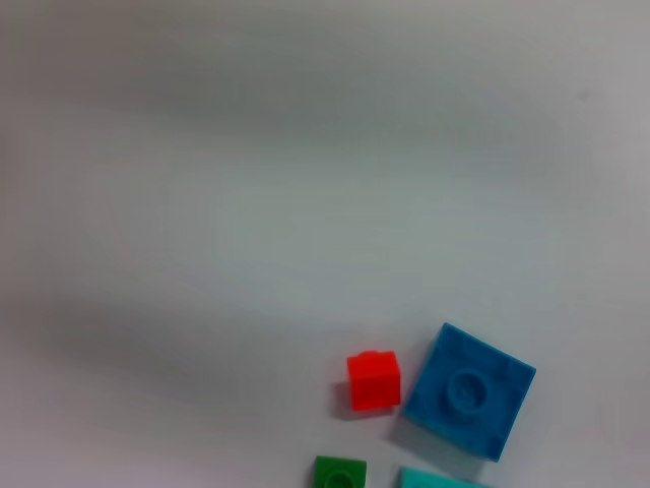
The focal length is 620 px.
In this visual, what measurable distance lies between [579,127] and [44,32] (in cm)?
20.7

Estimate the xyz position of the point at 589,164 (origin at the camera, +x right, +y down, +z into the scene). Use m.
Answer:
(0.098, -0.030, 0.227)

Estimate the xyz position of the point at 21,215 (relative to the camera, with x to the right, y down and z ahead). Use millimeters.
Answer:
(-104, -12, 219)

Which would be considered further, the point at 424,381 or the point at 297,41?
the point at 297,41

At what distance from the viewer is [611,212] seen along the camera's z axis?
221mm

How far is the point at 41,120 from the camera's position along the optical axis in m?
0.231

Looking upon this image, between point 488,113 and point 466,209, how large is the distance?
40mm

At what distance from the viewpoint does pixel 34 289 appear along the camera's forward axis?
21.1cm

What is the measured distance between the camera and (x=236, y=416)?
199 mm

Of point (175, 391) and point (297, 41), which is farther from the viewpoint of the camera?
point (297, 41)

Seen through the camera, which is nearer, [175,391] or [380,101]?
[175,391]

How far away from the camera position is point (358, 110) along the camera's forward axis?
23.3 centimetres

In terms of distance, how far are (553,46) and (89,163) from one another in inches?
7.11

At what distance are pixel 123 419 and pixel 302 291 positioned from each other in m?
0.070

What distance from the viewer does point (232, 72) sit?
0.780 feet

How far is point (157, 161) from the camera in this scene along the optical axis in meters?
0.226

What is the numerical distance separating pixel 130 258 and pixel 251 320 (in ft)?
0.156

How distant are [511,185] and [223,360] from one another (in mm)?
119

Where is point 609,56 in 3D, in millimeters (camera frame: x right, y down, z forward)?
(112, -74, 241)

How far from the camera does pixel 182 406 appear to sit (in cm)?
20.0

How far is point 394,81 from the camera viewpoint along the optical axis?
23.7 cm
